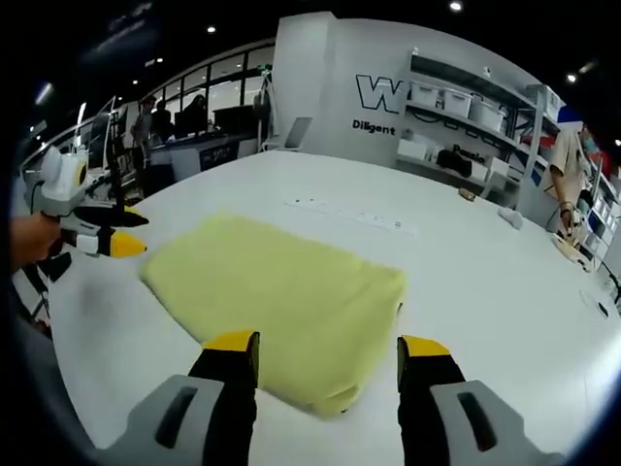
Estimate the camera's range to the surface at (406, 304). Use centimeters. 23.5
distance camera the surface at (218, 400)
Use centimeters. 4.7
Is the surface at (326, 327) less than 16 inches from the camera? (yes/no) yes
